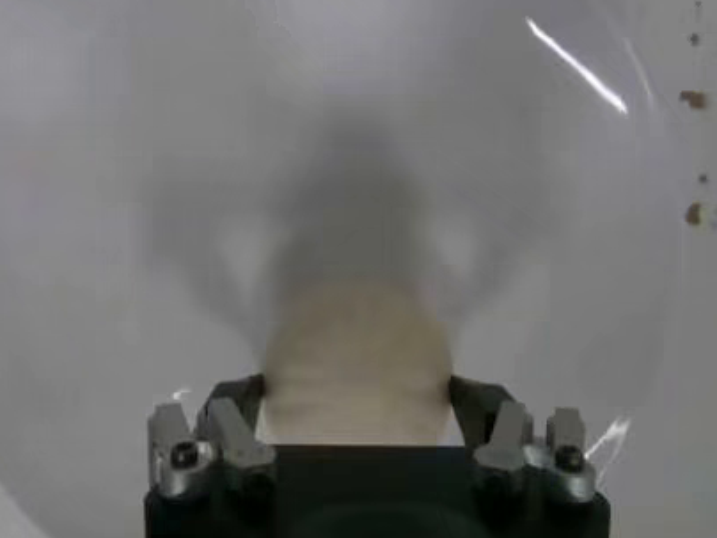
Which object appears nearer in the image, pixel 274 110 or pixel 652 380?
pixel 274 110

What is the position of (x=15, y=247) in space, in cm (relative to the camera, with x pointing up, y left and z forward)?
(0.9, 14.2, 23.2)

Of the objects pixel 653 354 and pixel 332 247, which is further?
pixel 653 354

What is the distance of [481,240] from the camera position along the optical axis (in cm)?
27.2

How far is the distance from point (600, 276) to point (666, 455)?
9.8cm

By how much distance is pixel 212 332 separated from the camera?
0.253m

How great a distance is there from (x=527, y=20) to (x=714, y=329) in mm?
178

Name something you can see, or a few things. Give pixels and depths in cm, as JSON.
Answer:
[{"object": "plate", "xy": [112, 190], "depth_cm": 24.2}]

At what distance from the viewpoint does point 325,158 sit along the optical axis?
10.17 inches

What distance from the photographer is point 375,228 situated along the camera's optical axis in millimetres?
264

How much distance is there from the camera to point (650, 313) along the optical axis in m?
0.281

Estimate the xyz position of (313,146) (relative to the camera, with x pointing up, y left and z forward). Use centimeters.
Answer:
(5.5, 2.1, 25.7)

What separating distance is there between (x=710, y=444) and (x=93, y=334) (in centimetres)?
30.1

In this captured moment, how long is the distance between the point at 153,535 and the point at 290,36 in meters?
0.202

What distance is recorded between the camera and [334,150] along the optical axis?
0.849ft

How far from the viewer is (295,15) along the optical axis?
249 millimetres

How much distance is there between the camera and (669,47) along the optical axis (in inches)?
11.37
